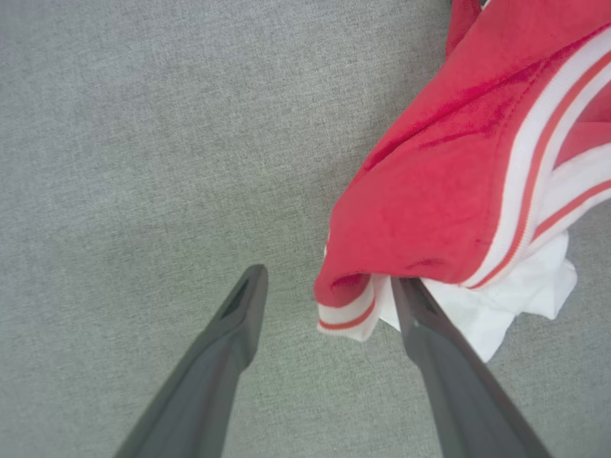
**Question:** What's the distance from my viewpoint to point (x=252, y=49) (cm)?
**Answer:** 17.9 centimeters.

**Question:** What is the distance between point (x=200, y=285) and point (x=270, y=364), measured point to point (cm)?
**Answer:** 5.8 centimeters.

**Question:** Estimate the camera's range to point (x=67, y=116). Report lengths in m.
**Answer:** 0.188 meters.

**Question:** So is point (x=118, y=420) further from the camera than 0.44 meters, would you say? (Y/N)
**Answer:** N.

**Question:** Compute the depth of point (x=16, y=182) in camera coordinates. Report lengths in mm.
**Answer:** 193 millimeters.

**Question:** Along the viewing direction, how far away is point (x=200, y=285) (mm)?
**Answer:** 178 millimeters.

